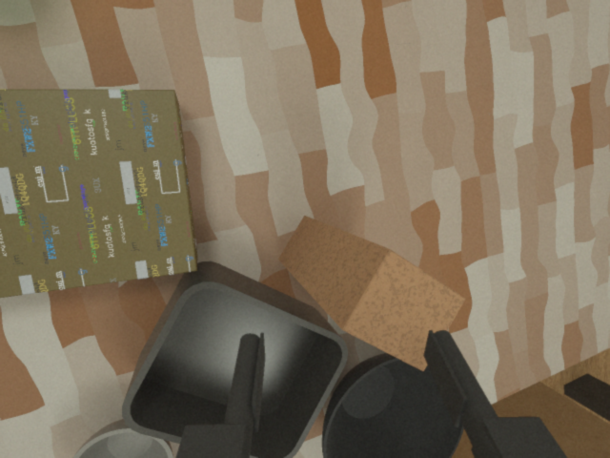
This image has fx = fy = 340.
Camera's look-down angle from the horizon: 71°
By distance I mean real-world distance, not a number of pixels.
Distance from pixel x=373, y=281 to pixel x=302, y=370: 223mm
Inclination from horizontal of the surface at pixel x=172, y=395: 90°
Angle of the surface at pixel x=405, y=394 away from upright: 44°
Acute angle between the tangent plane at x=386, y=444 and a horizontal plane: 51°
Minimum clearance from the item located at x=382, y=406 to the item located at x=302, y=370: 9mm
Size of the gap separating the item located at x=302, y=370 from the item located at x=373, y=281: 28mm
